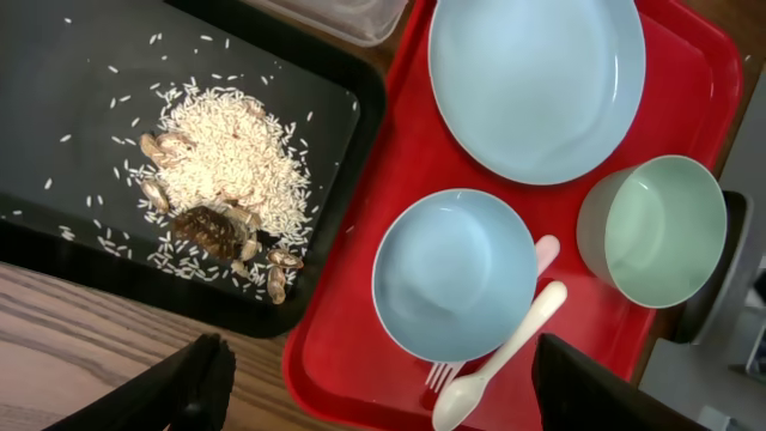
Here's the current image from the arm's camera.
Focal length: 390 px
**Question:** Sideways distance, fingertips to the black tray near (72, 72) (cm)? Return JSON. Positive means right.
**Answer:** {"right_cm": -19.3}

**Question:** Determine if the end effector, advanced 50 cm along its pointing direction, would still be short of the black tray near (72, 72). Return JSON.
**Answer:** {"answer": false}

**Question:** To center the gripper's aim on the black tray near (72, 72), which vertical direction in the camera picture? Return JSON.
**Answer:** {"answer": "up"}

